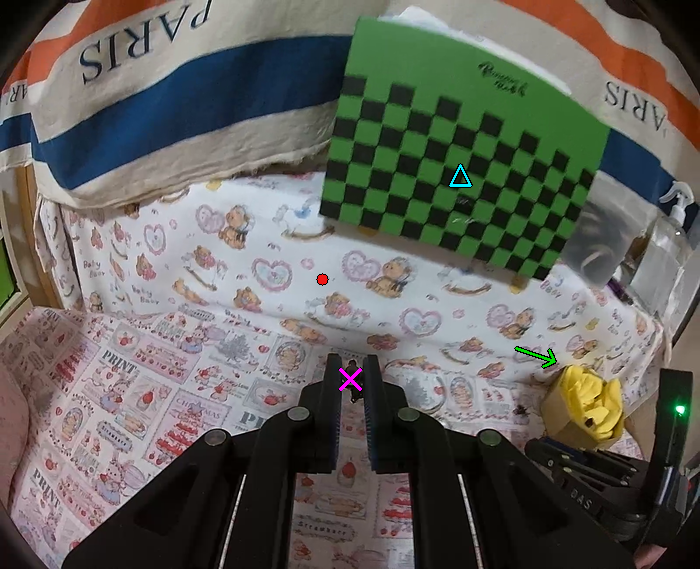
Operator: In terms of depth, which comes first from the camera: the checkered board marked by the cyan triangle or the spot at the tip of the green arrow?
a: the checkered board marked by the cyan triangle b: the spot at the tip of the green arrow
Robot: a
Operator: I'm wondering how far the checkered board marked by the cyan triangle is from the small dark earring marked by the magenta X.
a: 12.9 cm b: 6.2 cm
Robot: a
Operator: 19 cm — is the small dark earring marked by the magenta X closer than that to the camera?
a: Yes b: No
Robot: a
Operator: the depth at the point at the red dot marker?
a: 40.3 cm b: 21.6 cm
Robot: b
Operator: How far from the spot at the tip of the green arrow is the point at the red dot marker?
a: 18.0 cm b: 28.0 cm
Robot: b
